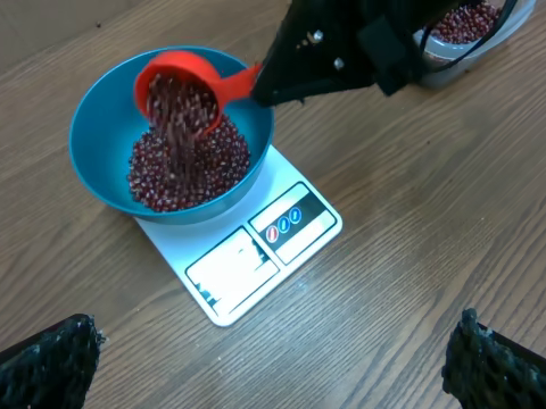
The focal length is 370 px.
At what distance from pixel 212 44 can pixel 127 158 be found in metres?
0.216

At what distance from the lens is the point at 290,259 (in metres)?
0.339

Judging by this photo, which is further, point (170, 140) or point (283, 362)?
point (283, 362)

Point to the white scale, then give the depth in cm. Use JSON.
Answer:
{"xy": [253, 256], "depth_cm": 33.9}

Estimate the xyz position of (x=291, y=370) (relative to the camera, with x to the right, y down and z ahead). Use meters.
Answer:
(0.016, 0.142, 0.313)

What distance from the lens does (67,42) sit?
0.493 m

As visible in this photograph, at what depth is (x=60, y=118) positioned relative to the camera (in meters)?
0.439

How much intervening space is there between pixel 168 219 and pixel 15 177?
24.0 centimetres

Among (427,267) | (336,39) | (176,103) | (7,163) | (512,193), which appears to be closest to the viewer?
(336,39)

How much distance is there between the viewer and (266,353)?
31.9 cm

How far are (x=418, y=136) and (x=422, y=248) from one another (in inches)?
5.18

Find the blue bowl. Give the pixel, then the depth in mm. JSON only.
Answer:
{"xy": [99, 125], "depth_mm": 328}

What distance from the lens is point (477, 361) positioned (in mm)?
82

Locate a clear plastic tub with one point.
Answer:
(469, 27)

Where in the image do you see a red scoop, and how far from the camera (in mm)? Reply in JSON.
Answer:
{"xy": [180, 92], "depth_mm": 266}

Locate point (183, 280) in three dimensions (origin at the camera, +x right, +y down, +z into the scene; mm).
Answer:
(-80, 67, 330)

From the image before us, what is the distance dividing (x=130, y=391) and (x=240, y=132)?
0.252m

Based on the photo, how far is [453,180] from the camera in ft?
1.265

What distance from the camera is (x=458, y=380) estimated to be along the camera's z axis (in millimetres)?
90

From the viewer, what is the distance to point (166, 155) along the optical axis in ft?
1.137

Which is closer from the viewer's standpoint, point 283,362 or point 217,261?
point 283,362
